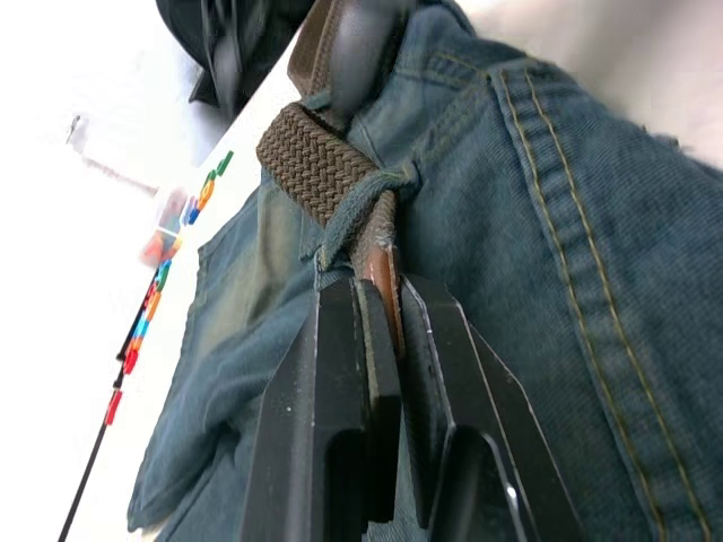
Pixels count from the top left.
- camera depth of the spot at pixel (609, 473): 2.8 inches.
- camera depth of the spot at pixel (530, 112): 4.2 inches.
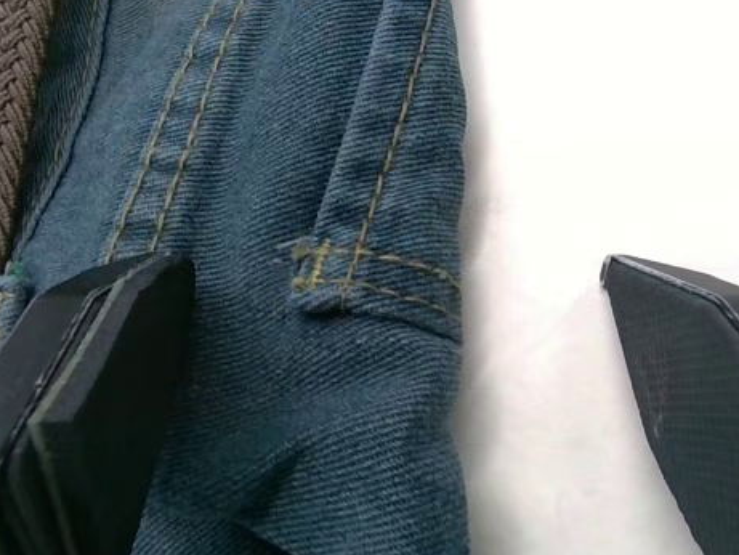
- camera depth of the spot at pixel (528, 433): 3.7 inches.
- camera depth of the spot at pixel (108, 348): 2.5 inches.
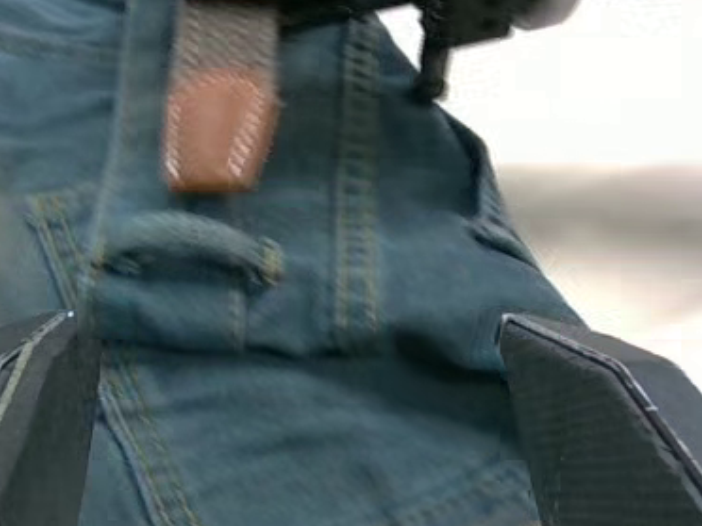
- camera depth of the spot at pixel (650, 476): 2.7 inches.
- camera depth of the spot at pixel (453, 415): 7.4 inches.
